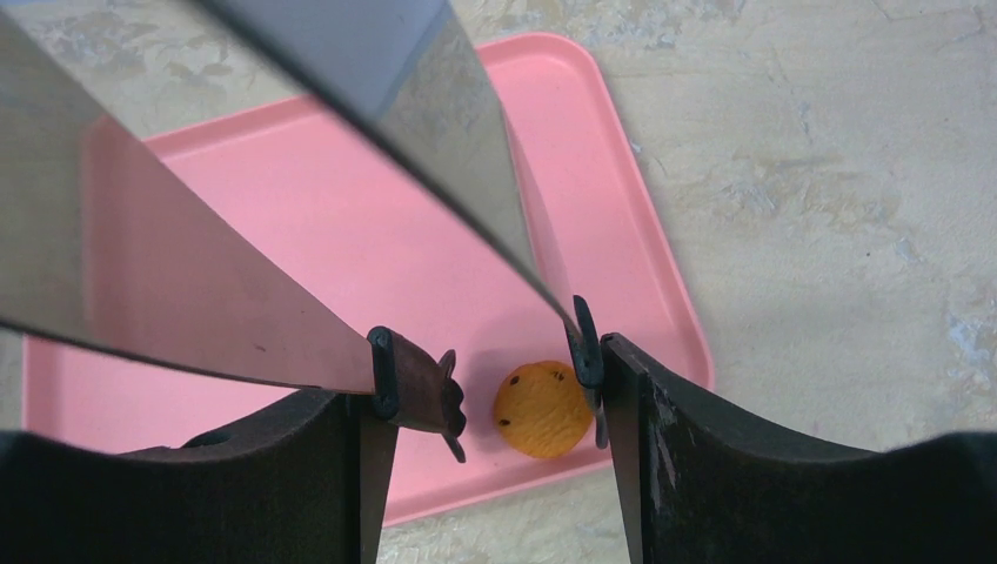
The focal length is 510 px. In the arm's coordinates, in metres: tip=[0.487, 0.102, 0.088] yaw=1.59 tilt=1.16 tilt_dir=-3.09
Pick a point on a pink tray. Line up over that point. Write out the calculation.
Pink tray: pixel (275, 163)
Spot straight below the gripper: (518, 372)
Error right in the picture ≈ -0.129 m
Error up in the picture ≈ 0.111 m
Picture right, in the arm's axes = (cos(yaw), sin(yaw)) = (cos(1.59), sin(1.59)) = (-0.019, 1.000)
Picture up, in the arm's axes = (-sin(yaw), cos(yaw)) = (-1.000, -0.019)
Move = error right * picture right + error up * picture up = -0.129 * (-0.019, 1.000) + 0.111 * (-1.000, -0.019) = (-0.109, -0.131) m
Target = tip + move = (0.487, 0.102) + (-0.109, -0.131) = (0.378, -0.029) m
Distance to move = sqrt((-0.109)^2 + (-0.131)^2) = 0.170 m
Lined up already (within 0.02 m)? 0.170 >= 0.02, so no
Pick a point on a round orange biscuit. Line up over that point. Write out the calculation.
Round orange biscuit: pixel (541, 416)
Spot straight below the gripper: (518, 372)
Error right in the picture ≈ 0.011 m
Error up in the picture ≈ -0.019 m
Picture right, in the arm's axes = (cos(yaw), sin(yaw)) = (cos(1.59), sin(1.59)) = (-0.019, 1.000)
Picture up, in the arm's axes = (-sin(yaw), cos(yaw)) = (-1.000, -0.019)
Move = error right * picture right + error up * picture up = 0.011 * (-0.019, 1.000) + (-0.019) * (-1.000, -0.019) = (0.019, 0.011) m
Target = tip + move = (0.487, 0.102) + (0.019, 0.011) = (0.506, 0.113) m
Distance to move = sqrt(0.019^2 + 0.011^2) = 0.022 m
Lined up already (within 0.02 m)? 0.022 >= 0.02, so no
